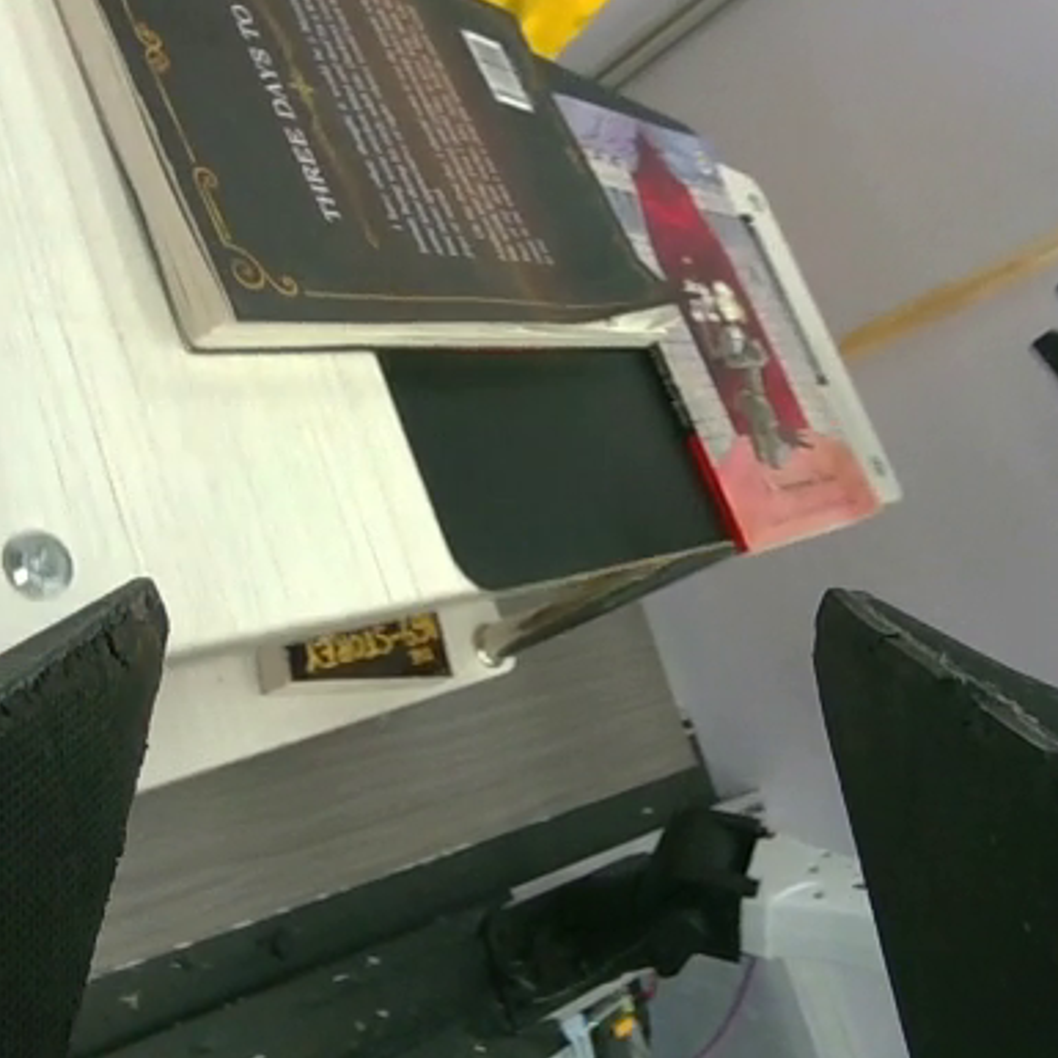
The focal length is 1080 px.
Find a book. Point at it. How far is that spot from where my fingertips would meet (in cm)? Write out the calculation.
Where the fingertips would meet: pixel (500, 608), depth ≈ 14.9 cm
Book: pixel (787, 449), depth ≈ 44.1 cm
Ahead = object depth - fingertip depth = 44.1 - 14.9 = 29.2 cm
Right of the fingertips ≈ 11.1 cm
Down from the fingertips ≈ -2.9 cm
Straight-line distance = √(ahead² + right² + down²) = √(29.2² + 11.1² + (-2.9)²) = 31.4 cm
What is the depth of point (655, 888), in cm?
66.5
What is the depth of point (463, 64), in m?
0.360
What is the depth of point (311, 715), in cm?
57.3
